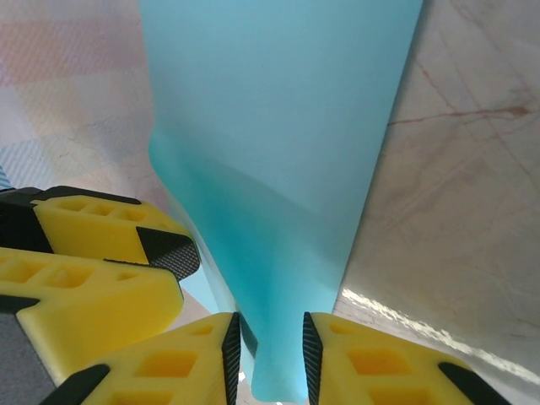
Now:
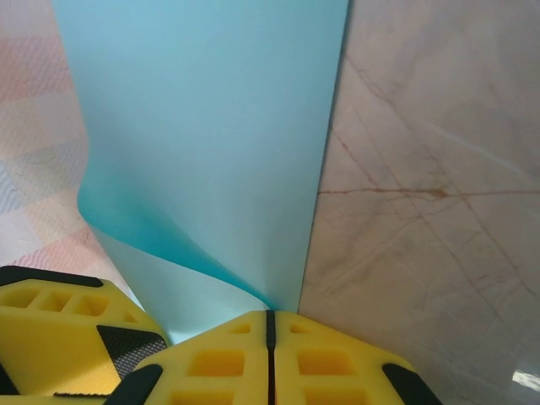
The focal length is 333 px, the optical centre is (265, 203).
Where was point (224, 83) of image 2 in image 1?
[306, 21]
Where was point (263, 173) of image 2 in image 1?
[336, 109]
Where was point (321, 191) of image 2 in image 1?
[394, 122]
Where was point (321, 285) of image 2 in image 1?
[383, 219]
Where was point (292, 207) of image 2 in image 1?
[362, 142]
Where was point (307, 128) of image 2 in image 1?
[388, 59]
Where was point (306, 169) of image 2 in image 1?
[382, 100]
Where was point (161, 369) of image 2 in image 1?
on the gripper
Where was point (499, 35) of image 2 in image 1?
out of view
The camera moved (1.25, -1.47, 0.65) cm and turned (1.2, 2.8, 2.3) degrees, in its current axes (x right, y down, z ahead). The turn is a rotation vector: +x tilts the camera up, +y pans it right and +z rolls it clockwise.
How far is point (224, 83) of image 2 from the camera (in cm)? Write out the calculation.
Same point in image 1: (306, 21)
Lens distortion: small
Corrected for the turn = (306, 21) rotated by (-1.2, -2.8, -2.3) degrees = (282, 30)
Shift in x = 282 - 224 = 58 px
Pixels from centre = 282 - 265 = 17 px
Depth = (focal length * move right - pixels from centre * move ahead) / shift = (333 * 1.25 - 17 * 0.65) / 58 = (416.25 - 11.05) / 58 = 405.2 / 58 = 7.0 cm
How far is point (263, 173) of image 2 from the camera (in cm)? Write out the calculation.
Same point in image 1: (336, 109)
Lens distortion: small
Corrected for the turn = (336, 109) rotated by (-1.2, -2.8, -2.3) degrees = (315, 115)
Shift in y = 115 - 173 = -58 px
Pixels from centre = 115 - 203 = -88 px
Depth = (focal length * move down - pixels from centre * move ahead) / shift = (333 * (-1.47) - (-88) * 0.65) / (-58) = (-489.51 - (-57.2)) / (-58) = -432.31 / (-58) = 7.5 cm
